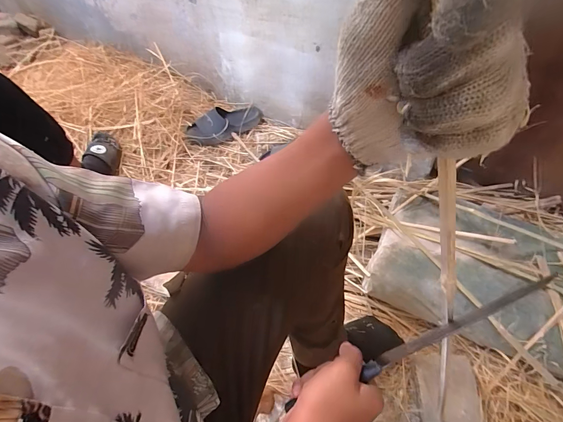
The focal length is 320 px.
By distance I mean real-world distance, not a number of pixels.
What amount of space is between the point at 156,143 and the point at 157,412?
3.162ft

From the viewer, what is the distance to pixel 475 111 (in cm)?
14.5

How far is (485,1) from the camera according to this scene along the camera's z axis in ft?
0.344

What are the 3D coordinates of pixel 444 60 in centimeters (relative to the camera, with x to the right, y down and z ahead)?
(7.0, -6.5, 13.8)

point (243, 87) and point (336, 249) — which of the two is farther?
point (243, 87)

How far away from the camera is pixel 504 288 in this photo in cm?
67.3

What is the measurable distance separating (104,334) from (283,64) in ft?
3.085

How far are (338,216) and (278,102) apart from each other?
0.836m

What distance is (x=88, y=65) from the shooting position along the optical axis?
125.0cm

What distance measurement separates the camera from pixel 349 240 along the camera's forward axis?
0.447m

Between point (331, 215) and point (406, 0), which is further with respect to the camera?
point (331, 215)

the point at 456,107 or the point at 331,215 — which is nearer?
the point at 456,107

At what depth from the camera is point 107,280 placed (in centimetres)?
26.8

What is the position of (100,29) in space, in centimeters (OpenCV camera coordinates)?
(-80.6, -81.0, 143.5)

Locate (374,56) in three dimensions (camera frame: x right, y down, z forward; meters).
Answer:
(0.048, -0.080, 0.166)

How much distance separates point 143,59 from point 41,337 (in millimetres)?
1446

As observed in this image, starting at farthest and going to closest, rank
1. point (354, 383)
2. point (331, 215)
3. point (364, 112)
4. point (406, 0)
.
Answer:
point (331, 215), point (354, 383), point (364, 112), point (406, 0)

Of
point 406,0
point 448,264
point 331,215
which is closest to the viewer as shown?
point 406,0

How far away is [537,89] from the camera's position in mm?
768

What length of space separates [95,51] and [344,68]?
5.261 ft

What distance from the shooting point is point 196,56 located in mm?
1178

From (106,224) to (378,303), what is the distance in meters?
0.669

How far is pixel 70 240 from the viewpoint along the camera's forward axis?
25.0 cm
